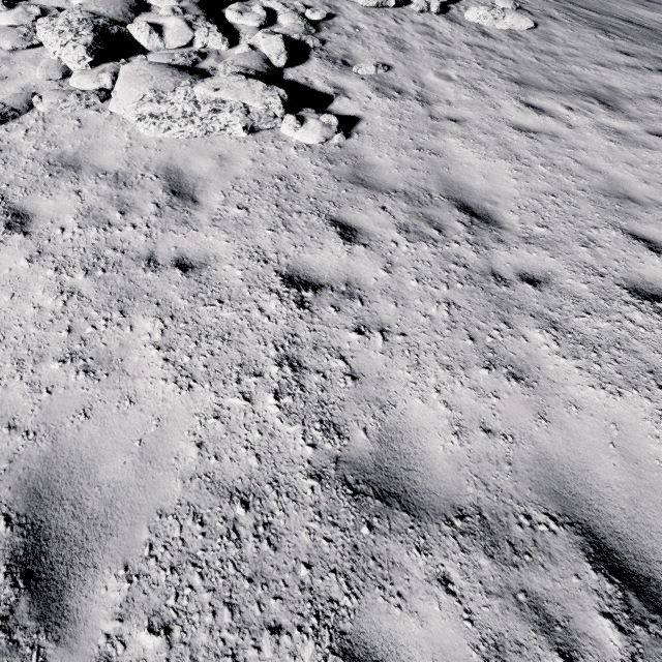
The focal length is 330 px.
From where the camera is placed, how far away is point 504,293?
3916 mm

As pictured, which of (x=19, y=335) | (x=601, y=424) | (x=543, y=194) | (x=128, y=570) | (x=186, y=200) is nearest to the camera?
(x=128, y=570)

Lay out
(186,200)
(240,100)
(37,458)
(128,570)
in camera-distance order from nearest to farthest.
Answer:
(128,570), (37,458), (186,200), (240,100)

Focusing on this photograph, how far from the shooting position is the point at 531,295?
391cm

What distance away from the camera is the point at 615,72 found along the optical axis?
8.45 meters

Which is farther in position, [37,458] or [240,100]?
[240,100]

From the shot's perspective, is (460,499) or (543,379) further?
(543,379)

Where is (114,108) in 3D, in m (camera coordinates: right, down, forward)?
(-3.57, -3.67, 5.46)

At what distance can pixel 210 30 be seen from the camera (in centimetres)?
688

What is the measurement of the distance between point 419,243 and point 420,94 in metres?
4.60

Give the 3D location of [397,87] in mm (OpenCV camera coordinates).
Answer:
(1390, -5077, 6898)

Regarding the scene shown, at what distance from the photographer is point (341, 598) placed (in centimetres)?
225

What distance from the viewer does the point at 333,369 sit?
322 cm

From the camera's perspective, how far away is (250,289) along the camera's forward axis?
146 inches

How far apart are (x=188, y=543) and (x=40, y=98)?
7.28 metres

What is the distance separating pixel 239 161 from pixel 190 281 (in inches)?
93.4

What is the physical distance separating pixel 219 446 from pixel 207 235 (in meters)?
2.60

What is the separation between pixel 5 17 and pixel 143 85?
13.4ft

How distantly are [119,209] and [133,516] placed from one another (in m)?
3.70

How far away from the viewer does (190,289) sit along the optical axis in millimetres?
3670

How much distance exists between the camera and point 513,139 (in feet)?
20.0

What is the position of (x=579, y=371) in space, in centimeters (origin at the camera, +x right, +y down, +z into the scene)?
(252, 41, 335)

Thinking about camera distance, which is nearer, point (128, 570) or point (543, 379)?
point (128, 570)
